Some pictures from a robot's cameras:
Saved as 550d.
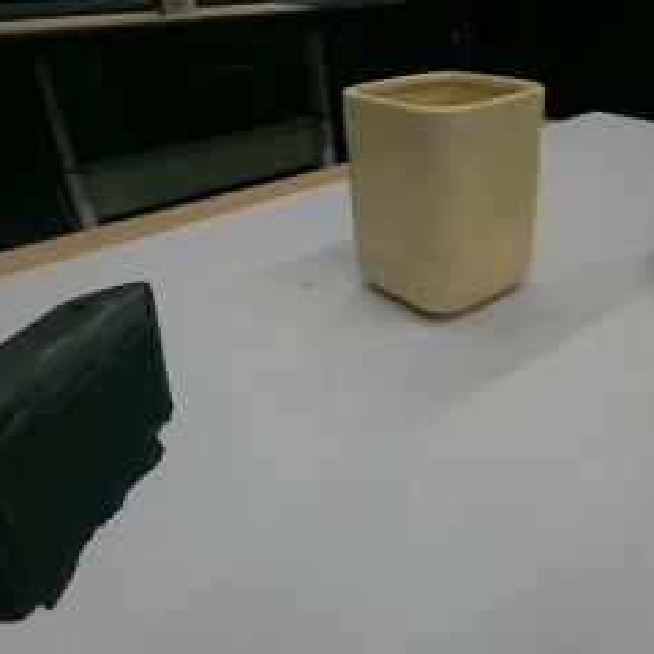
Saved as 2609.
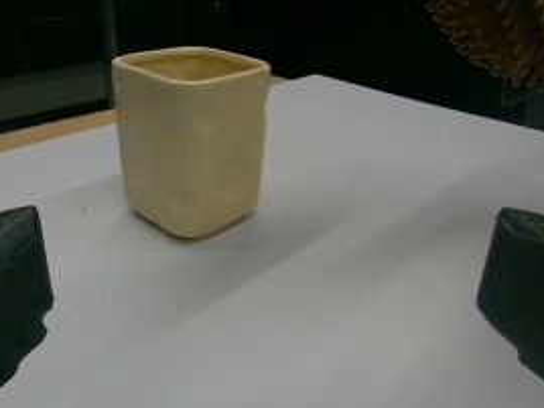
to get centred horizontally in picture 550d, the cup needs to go left.
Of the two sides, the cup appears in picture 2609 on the left.
